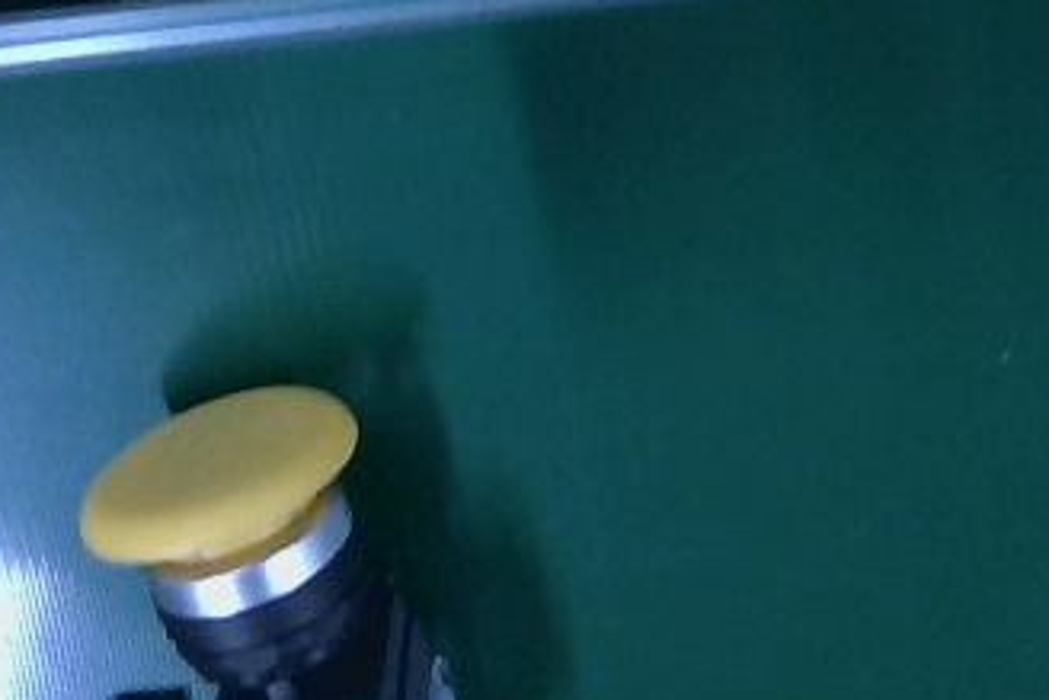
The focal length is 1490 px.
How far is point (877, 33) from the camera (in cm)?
19.9
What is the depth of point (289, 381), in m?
0.215
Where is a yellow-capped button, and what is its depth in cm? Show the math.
Pixel: (225, 474)
Opposite edges: (94, 552), (347, 408)
Size in the image = √((347 − 94)² + (552 − 408)²) = 291 px
True size ≈ 3.8 cm
Depth = focal length × true size ÷ size in the image = 1490 × 3.8 ÷ 291 = 19.5 cm
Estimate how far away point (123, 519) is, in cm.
18.9
